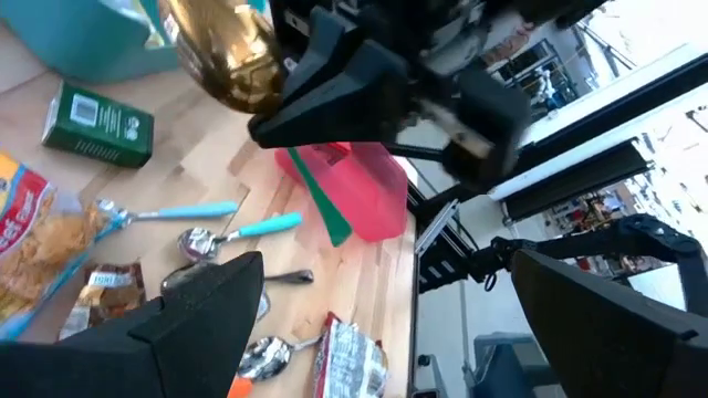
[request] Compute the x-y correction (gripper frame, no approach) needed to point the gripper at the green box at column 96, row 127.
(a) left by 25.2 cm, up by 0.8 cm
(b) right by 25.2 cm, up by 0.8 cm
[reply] a
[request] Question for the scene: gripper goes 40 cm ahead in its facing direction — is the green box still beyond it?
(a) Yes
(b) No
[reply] b
